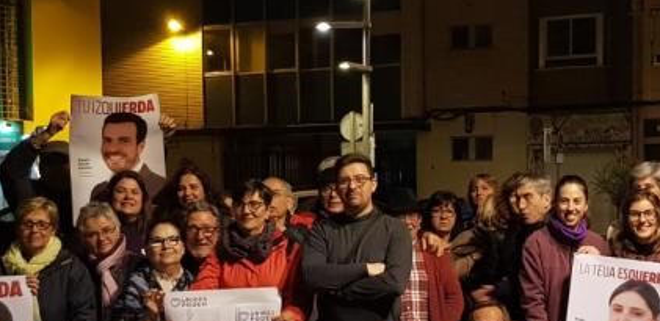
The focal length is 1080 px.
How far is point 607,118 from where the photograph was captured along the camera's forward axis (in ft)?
103

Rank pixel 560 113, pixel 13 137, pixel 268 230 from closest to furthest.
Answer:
pixel 268 230 → pixel 560 113 → pixel 13 137

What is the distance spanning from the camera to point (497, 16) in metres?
32.6

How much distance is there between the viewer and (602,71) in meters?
31.8

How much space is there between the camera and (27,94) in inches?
1546

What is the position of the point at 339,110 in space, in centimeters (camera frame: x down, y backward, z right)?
(-155, -3407, 31)

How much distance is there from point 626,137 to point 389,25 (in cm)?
807

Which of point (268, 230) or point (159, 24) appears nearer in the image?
point (268, 230)

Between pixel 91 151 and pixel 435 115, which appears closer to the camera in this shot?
pixel 91 151

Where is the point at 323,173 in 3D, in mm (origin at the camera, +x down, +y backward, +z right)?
(73, -6113, -33)

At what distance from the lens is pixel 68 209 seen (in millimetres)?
8122

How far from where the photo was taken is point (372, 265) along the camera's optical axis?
17.7 feet

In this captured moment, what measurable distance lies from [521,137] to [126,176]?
26699 millimetres

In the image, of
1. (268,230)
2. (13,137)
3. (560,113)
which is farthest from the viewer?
(13,137)

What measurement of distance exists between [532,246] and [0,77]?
1420 inches

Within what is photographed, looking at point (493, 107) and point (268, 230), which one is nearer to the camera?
point (268, 230)

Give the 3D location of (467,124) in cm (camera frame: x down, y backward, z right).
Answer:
(-109, -3299, 421)

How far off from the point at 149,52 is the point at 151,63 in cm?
38

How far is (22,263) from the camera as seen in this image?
18.9 ft

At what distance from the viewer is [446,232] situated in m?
7.74

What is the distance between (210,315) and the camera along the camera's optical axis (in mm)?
5434

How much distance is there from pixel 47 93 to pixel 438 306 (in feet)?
115

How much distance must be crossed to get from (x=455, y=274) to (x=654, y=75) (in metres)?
26.1
